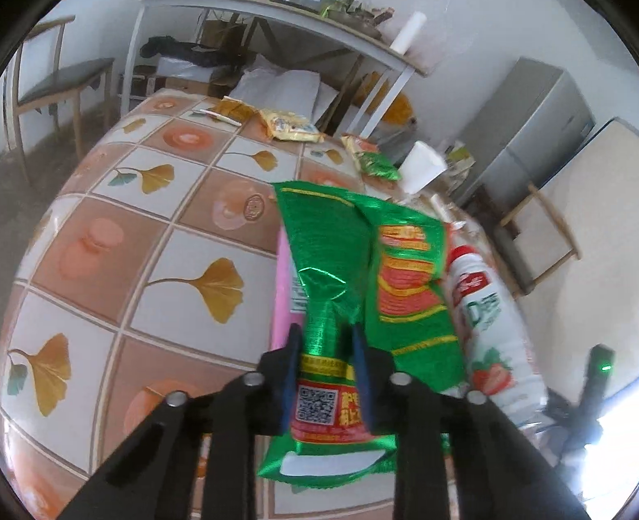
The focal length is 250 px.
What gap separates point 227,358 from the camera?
0.138 meters

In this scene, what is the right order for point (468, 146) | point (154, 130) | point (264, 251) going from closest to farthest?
point (264, 251) < point (154, 130) < point (468, 146)

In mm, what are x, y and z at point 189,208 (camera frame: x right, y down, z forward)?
(-112, -46, 195)

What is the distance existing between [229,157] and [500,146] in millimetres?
1796

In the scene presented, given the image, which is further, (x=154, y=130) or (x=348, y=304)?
(x=154, y=130)

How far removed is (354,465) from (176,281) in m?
0.154

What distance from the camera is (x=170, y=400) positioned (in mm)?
62

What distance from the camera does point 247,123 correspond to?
0.339 metres

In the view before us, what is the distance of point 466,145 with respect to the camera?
5.323 ft

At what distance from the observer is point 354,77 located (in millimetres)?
1255

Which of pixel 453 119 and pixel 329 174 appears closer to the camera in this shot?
pixel 329 174

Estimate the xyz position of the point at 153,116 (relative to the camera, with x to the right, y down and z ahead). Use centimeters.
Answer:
(-23.7, -20.8, 25.9)

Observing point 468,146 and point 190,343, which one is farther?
point 468,146

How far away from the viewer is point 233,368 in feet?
0.445

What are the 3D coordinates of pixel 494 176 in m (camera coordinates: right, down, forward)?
(1.228, -0.607, 1.391)

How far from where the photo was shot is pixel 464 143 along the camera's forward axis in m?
1.650

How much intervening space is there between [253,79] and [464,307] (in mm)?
1252

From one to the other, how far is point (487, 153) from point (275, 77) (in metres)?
1.463

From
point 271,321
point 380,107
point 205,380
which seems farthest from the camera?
point 380,107

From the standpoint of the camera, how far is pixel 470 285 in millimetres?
205

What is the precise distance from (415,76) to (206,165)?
1986 millimetres

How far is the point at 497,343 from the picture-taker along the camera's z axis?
148 mm

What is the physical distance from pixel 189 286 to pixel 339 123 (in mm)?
1540
